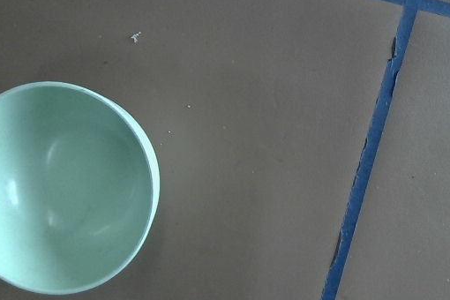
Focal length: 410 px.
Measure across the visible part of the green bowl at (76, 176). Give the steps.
Physical size ≈ 13.0 cm
Edges: (75, 86), (75, 292)
Size in pixels = 292 - 86 = 206 px
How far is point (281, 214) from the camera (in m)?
0.305
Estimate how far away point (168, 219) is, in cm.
31.0
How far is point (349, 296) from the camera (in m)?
0.305
